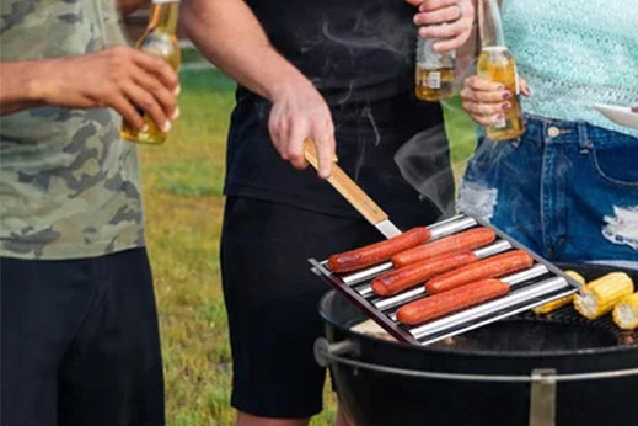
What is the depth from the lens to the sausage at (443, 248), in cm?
332.2
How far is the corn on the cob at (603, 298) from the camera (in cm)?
322.7
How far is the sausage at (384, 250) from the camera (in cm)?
332.4
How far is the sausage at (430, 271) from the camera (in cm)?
319.7
